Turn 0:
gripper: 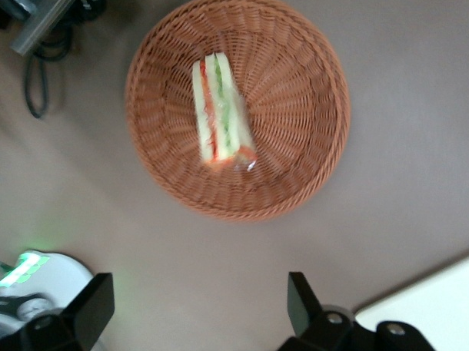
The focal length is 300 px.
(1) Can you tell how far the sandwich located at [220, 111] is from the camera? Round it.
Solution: 34 centimeters
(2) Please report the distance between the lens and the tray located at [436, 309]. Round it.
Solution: 49 centimeters
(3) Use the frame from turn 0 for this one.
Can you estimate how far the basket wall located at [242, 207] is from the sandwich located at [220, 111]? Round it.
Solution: 16 centimeters
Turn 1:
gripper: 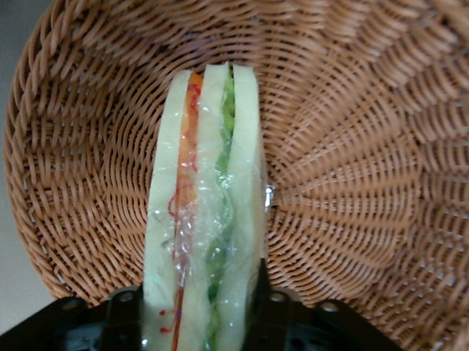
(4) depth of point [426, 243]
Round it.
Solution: 19 centimeters
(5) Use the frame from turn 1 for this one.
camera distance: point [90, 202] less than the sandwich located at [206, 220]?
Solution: No
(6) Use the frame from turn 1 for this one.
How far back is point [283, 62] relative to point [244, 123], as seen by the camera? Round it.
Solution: 4 centimeters
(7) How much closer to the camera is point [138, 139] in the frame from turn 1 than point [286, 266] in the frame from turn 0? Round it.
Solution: 31 centimeters
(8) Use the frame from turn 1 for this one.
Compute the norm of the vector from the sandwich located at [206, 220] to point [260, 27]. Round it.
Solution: 12 centimeters
